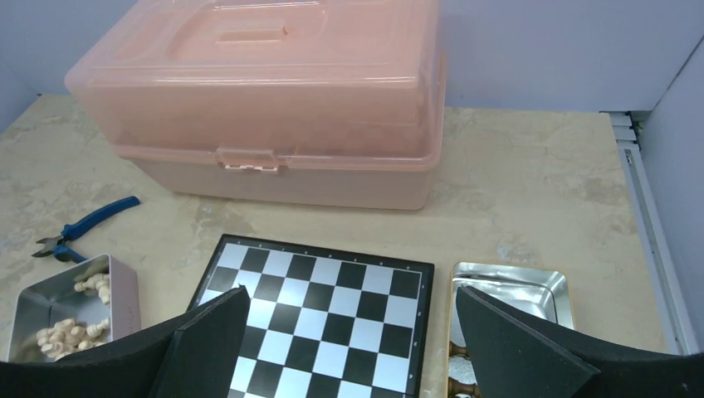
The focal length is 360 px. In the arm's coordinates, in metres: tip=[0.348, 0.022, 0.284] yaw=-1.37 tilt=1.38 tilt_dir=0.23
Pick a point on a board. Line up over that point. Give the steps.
Board: pixel (333, 343)
Going straight down, the gripper lands: below the picture
Error right in the picture: about -0.061 m
Error up in the picture: about 0.051 m
Picture right, in the arm's axes = (cos(yaw), sin(yaw)) = (cos(-1.37), sin(-1.37)) = (0.199, -0.980)
Picture up, in the arm's axes = (-sin(yaw), cos(yaw)) = (0.980, 0.199)
Move = error right * picture right + error up * picture up = -0.061 * (0.199, -0.980) + 0.051 * (0.980, 0.199) = (0.038, 0.070) m
Goal = tip + move = (0.348, 0.022) + (0.038, 0.070) = (0.386, 0.092) m
Length of the move = sqrt(0.038^2 + 0.070^2) = 0.080 m
Lined up before moving (within 0.02 m)? 0.080 >= 0.02, so no
